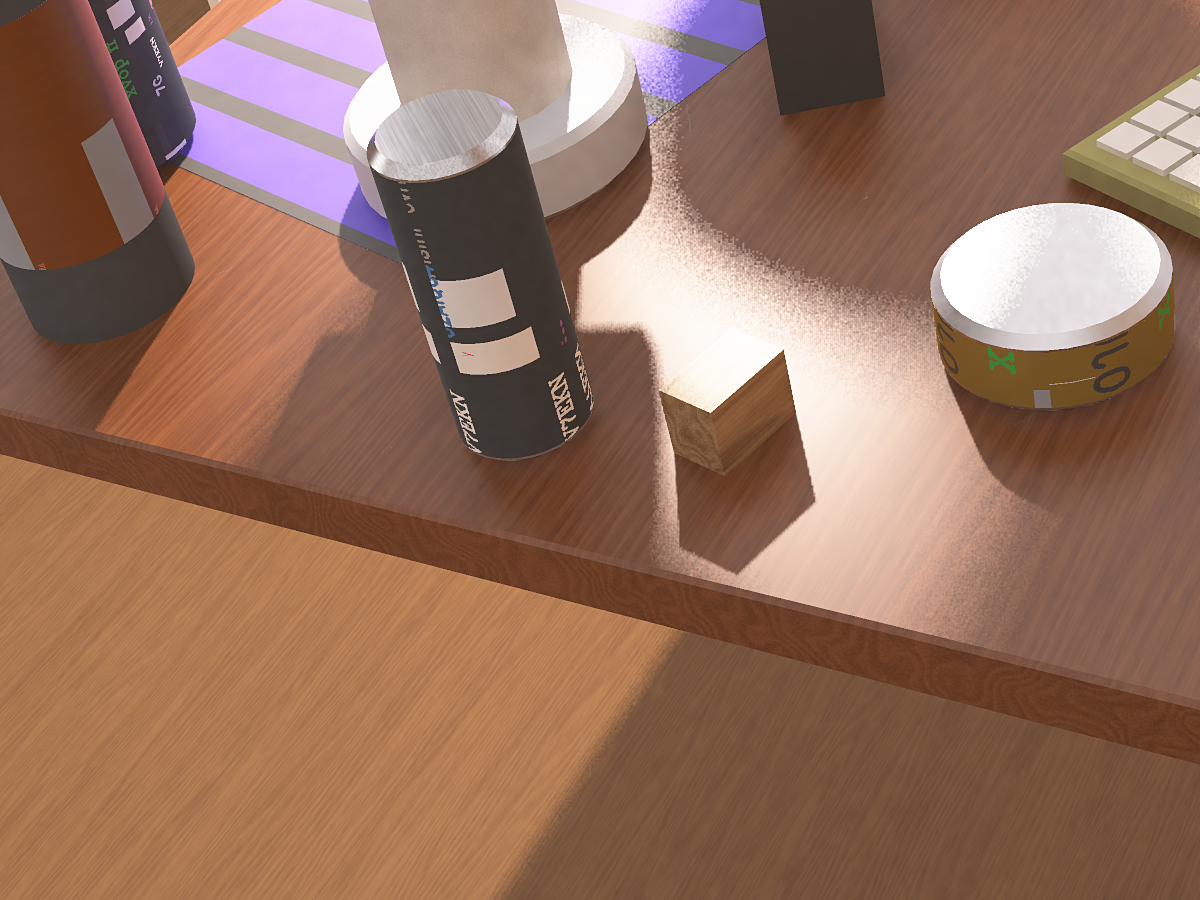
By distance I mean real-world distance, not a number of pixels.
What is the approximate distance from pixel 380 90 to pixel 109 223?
14.3cm

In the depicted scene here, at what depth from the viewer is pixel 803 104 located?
0.937m

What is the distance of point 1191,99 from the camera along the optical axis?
2.805 feet

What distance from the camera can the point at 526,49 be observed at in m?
0.898

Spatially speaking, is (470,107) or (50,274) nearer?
(470,107)

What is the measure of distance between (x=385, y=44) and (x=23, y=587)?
3.756 ft

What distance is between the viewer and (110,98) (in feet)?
2.870

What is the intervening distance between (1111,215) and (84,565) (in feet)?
4.389

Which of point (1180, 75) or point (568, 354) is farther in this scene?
point (1180, 75)

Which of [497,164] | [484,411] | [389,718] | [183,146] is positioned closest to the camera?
[497,164]

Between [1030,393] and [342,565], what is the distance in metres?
1.175

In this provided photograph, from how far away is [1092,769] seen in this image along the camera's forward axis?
1.523 metres

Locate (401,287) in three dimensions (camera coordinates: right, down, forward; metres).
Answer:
(-0.084, -0.068, 0.902)

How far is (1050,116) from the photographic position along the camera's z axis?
2.943ft

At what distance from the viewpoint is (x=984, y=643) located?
683mm

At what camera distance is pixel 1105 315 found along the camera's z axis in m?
0.737

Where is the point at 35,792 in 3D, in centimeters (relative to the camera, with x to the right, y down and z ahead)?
(-45.5, 27.6, 172.8)
